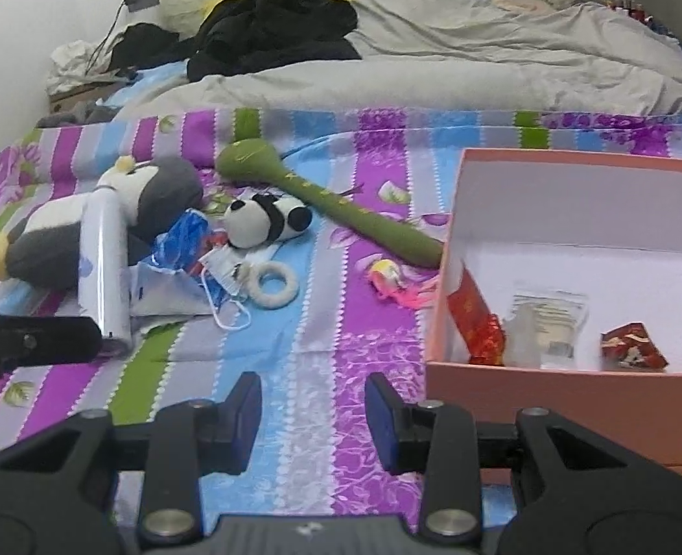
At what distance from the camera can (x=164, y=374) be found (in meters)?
0.441

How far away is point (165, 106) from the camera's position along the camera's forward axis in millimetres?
856

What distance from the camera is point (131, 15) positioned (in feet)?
6.083

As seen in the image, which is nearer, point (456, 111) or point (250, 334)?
point (250, 334)

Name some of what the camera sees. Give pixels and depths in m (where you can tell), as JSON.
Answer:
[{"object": "small panda plush", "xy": [265, 221], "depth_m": 0.574}, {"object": "open orange box", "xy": [596, 393], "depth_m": 0.233}, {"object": "long green soft toy", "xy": [336, 204], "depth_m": 0.603}, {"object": "white ring", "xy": [273, 282]}, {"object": "white spray can", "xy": [103, 269], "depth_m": 0.484}]

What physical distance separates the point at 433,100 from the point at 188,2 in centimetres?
159.7

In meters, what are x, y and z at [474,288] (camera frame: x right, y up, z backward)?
(0.105, -0.009, -0.368)

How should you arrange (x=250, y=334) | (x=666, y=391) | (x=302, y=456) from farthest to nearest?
(x=250, y=334) → (x=302, y=456) → (x=666, y=391)

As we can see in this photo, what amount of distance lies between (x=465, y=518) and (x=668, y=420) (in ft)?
0.806

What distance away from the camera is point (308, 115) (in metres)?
0.778

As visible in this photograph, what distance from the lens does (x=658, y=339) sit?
1.246 ft

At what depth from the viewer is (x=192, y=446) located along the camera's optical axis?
0.084 m

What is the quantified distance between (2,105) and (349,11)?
132.1 centimetres

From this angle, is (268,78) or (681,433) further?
(268,78)

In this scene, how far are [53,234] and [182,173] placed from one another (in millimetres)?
194

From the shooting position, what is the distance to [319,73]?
0.852 metres

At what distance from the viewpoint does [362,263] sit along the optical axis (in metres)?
0.540

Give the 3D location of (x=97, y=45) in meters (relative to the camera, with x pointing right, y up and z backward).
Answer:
(-1.015, 0.982, -1.677)
